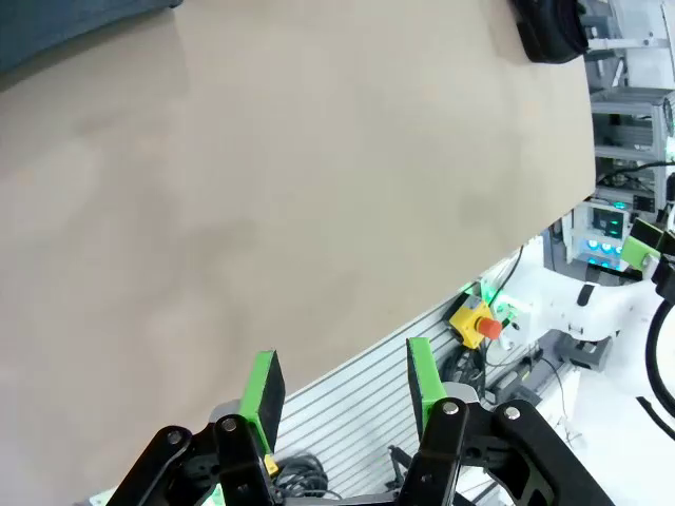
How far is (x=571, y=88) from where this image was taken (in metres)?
0.580

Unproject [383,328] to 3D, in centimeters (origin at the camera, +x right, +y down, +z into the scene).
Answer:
(5.6, 8.5, 46.8)

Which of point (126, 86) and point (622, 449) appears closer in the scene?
point (126, 86)

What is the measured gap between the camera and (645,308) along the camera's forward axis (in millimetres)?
539

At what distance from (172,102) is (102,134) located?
6.6 cm

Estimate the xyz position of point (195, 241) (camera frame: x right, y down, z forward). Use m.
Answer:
(-0.128, -0.016, 0.329)

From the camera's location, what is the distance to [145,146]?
28.5 cm

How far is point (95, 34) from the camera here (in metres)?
0.234

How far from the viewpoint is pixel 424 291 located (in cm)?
48.8

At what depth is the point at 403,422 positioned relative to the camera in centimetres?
75.6

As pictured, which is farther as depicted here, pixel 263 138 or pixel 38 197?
pixel 263 138

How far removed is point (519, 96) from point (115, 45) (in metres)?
0.536

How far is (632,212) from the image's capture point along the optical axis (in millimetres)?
1946

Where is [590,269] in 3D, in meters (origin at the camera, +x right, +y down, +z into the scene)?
(1.988, 0.076, 2.571)

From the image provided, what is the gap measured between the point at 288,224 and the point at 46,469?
1.274 feet

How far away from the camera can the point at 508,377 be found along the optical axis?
89.8cm

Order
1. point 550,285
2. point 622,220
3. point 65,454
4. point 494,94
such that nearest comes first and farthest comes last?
point 65,454 → point 494,94 → point 550,285 → point 622,220

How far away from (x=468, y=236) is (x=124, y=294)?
1.406 feet

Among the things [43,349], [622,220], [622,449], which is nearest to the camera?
[43,349]

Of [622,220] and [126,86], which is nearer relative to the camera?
[126,86]

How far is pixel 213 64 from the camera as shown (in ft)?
0.969

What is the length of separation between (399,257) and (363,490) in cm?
60.9

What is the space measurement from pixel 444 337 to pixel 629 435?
70.47 inches
